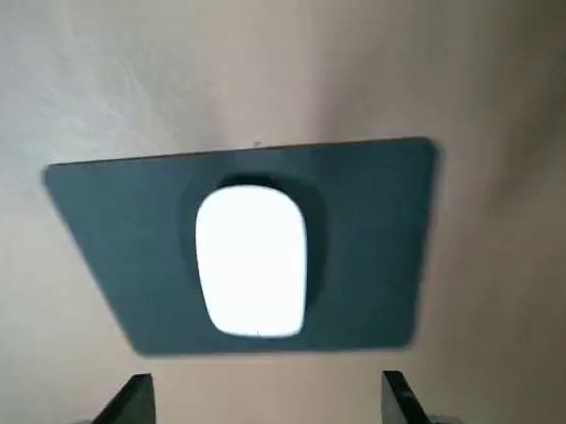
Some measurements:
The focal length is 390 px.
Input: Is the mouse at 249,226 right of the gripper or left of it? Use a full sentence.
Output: With the gripper as reference, the mouse at 249,226 sits to the left.
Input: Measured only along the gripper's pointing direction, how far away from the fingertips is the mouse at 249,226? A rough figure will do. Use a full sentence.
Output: The fingertips would come level with the mouse at 249,226 after a forward move of 4 centimetres.
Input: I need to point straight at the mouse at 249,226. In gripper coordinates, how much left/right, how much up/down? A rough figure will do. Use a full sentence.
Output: The alignment correction needed for the mouse at 249,226 in gripper coordinates is 1 centimetre to the left and 6 centimetres up.
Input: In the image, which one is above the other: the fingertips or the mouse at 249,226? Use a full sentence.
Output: In the image, the mouse at 249,226 is above the fingertips.
